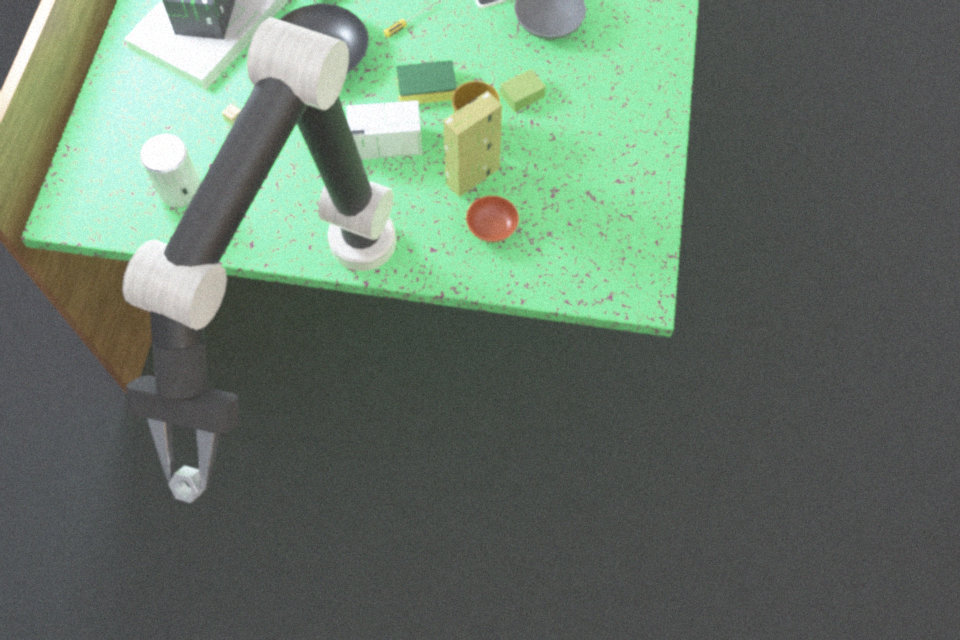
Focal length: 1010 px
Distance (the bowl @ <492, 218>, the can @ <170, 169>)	0.52 m.
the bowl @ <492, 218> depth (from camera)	1.69 m.
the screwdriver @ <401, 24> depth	1.86 m.
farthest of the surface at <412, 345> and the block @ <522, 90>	The surface at <412, 345>.
